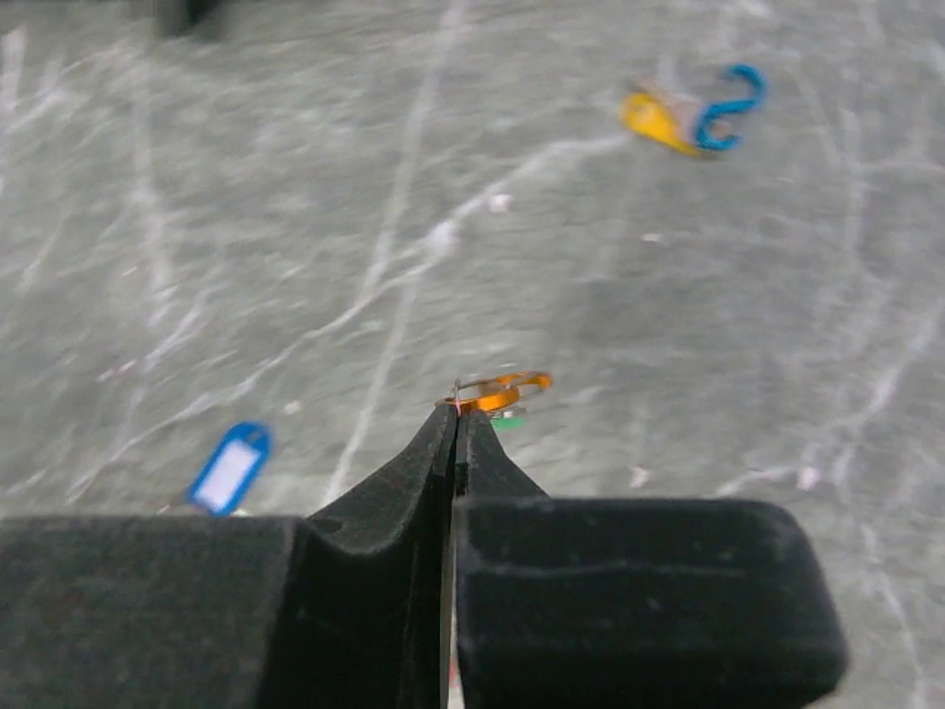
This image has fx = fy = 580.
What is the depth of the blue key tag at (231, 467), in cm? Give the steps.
Actual span ≈ 2.2 cm
Edges: (213, 455), (252, 481)
Apparent span = √((252 - 213)² + (481 - 455)²) = 47 px
Distance from the camera = focal length · actual span / apparent span = 580 · 2.2 / 47 = 27.1 cm
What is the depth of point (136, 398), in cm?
27.6
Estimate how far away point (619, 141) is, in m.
0.293
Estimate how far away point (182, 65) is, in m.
0.303
